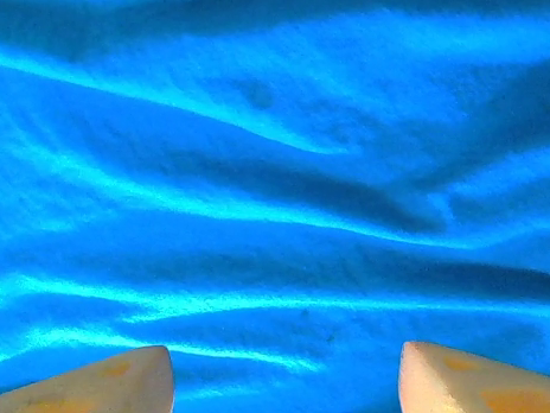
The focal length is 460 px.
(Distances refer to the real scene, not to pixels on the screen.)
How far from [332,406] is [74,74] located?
17.0 cm

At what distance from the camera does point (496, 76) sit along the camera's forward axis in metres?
0.125

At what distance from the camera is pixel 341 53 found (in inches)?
5.24

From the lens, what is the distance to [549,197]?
130mm

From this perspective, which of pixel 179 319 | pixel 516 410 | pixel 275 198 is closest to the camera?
pixel 516 410

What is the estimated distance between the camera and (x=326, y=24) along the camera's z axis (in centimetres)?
13.1

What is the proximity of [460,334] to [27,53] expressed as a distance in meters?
0.199

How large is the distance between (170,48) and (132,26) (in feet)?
0.070

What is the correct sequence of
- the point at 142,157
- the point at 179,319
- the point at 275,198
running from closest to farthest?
the point at 275,198
the point at 142,157
the point at 179,319

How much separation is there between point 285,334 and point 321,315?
0.020m

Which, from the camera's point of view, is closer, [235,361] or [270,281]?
[270,281]

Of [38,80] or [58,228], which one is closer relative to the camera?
[38,80]

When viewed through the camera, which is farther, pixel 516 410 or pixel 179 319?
pixel 179 319

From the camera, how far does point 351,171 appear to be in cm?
15.4

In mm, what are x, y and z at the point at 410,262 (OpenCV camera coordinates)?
(46, 19, 157)

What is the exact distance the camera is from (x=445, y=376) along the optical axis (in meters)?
0.074

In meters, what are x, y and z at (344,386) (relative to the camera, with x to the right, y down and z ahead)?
(0.028, 0.073, 0.190)

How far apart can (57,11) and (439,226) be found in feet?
0.541

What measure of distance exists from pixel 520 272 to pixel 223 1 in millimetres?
127

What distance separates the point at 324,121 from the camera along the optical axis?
14.6 centimetres

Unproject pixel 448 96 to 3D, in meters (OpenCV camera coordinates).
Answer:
(0.050, -0.032, 0.132)

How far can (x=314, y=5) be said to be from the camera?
0.132 m

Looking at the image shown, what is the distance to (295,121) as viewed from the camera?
149 mm
